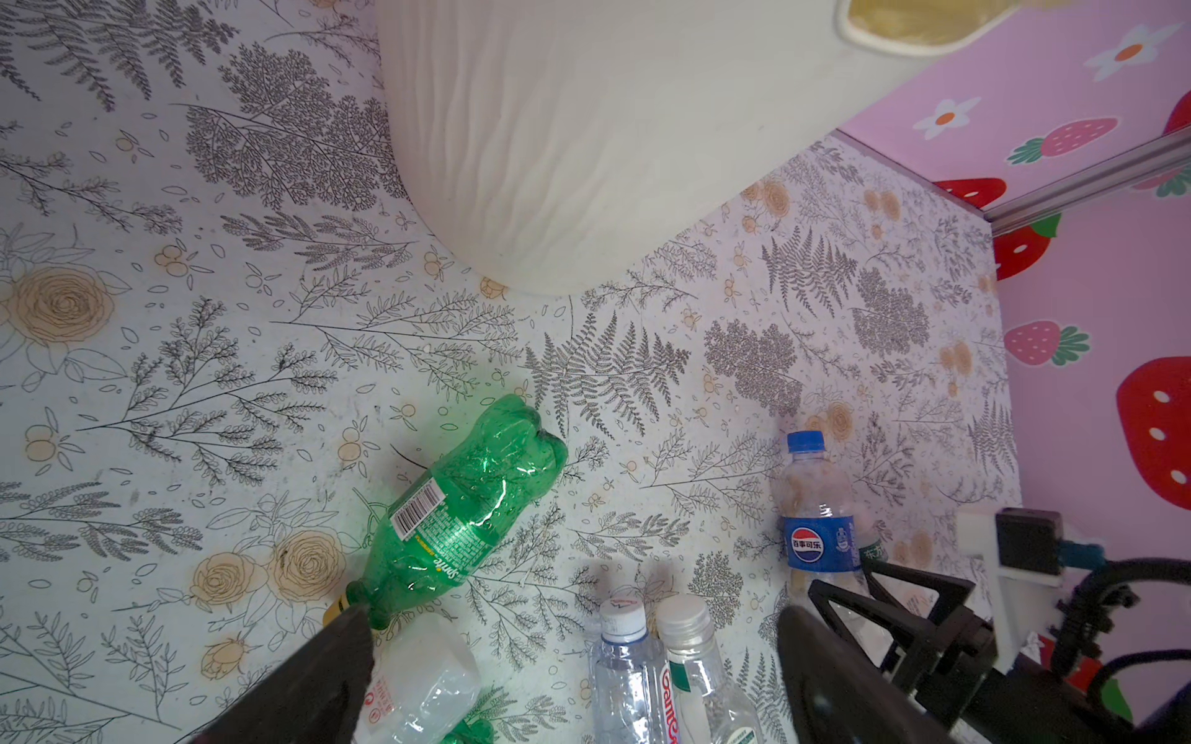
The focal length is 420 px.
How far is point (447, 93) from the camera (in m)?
0.177
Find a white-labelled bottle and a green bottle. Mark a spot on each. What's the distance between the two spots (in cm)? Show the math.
White-labelled bottle: at (713, 706), depth ≈ 29.3 cm
Green bottle: at (453, 518), depth ≈ 23.0 cm
Gap across the image ≈ 21.7 cm
Depth gap = 29.3 - 23.0 = 6.3 cm
Straight-line distance = sqrt(gap across the image^2 + depth gap^2) = sqrt(21.7^2 + 6.3^2) = 22.6 cm
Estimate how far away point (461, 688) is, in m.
0.221
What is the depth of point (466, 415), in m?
0.300
